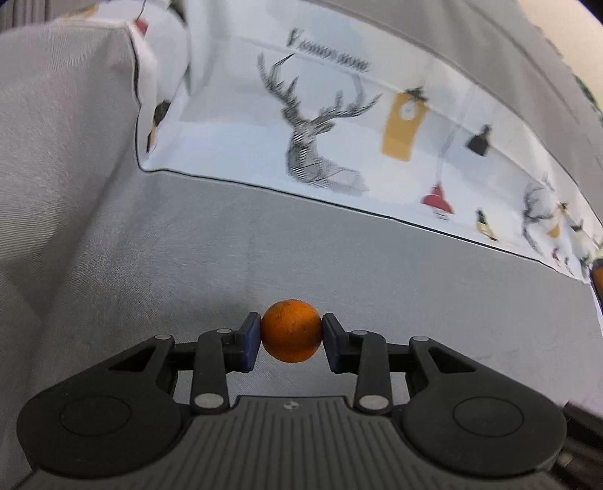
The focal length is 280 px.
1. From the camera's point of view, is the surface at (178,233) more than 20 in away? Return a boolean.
False
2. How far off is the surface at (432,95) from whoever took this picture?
Its depth is about 0.371 m.
